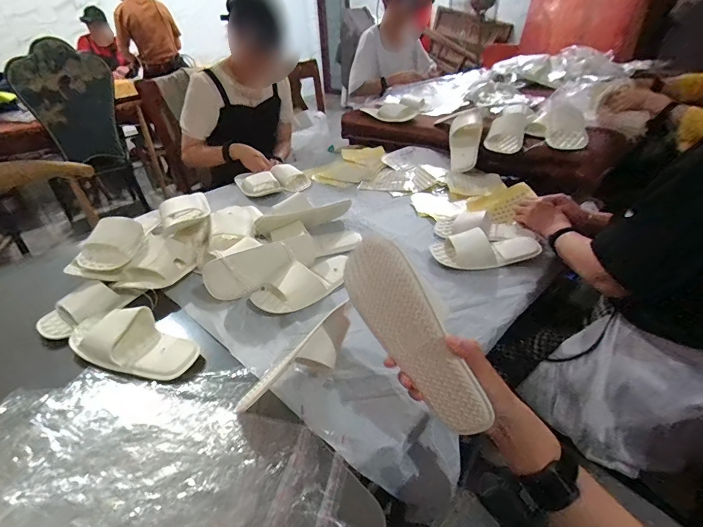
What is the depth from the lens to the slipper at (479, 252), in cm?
81.6
